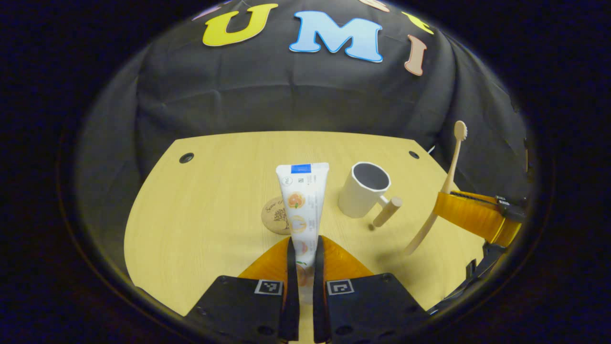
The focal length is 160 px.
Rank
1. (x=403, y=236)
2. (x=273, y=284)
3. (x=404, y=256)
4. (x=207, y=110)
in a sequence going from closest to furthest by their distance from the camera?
(x=273, y=284), (x=404, y=256), (x=403, y=236), (x=207, y=110)

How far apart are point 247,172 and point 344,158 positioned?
0.293 m

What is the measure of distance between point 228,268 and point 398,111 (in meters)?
0.879

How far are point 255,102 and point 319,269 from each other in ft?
2.070

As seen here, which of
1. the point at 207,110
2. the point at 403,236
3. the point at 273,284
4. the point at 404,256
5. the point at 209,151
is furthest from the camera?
the point at 207,110

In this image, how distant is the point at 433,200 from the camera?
1.174 ft

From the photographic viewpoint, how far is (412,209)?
326 mm

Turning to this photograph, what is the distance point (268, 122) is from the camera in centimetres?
59.2

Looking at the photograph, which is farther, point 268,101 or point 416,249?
point 268,101

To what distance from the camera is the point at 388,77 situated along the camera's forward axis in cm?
46.2

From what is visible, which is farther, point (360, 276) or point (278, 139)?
point (278, 139)

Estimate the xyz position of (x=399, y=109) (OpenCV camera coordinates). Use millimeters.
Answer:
(452, -368, 570)

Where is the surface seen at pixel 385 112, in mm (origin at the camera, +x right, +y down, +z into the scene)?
(374, -343, 590)

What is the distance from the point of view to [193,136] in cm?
56.9

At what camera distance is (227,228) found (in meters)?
0.247

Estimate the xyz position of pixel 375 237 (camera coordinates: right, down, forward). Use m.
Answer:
(0.142, 0.141, 0.267)

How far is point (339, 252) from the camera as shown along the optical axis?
4.37 inches

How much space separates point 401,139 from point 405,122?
11.2cm

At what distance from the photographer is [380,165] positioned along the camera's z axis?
1.518 feet

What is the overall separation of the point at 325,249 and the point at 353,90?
645 mm

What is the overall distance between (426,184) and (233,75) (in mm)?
855

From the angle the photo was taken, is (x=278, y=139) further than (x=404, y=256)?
Yes

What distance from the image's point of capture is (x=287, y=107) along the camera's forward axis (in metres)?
0.553
